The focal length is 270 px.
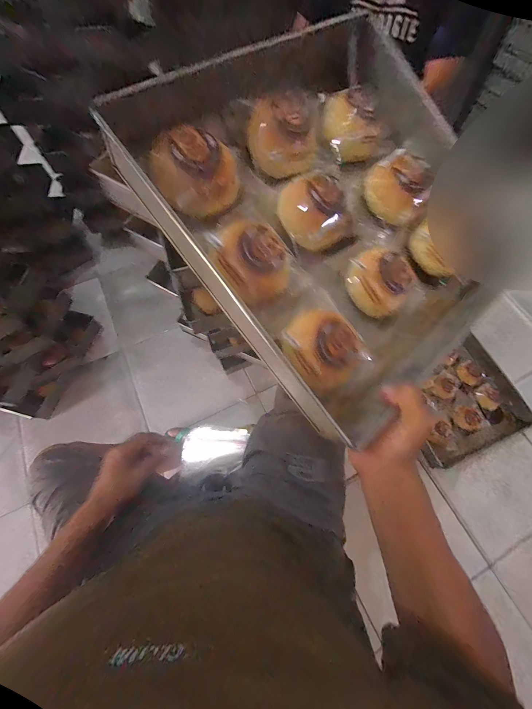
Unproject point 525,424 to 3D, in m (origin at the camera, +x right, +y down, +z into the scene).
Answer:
(0.880, 0.239, 0.922)

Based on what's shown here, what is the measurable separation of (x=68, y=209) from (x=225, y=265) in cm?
125.4

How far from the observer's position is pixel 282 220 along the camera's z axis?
1.119ft

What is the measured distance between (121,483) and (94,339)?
0.808 metres

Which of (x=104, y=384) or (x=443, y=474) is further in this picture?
(x=104, y=384)

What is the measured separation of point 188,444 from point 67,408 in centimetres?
69.7

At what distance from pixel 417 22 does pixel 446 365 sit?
95.1 cm

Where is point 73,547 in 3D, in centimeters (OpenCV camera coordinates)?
(-28.7, 28.8, 40.7)

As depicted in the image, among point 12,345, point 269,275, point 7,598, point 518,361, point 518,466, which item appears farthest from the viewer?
point 518,361

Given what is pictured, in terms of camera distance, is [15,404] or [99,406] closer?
[15,404]

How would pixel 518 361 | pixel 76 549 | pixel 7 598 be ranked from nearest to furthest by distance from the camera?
pixel 7 598 < pixel 76 549 < pixel 518 361

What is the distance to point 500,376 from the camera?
3.220 ft

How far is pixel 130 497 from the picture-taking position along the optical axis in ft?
1.536

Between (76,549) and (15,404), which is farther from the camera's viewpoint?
(15,404)

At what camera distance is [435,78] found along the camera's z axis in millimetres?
667

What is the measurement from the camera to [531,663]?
0.743 meters

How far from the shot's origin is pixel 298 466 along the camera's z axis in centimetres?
44.8

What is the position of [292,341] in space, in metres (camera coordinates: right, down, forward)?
(0.029, -0.015, 0.300)

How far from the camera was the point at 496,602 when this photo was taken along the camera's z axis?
0.800 meters

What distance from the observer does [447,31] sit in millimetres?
625

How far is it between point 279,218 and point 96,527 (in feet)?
1.752

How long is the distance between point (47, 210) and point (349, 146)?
1.230 metres

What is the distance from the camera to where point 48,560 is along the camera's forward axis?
0.386m
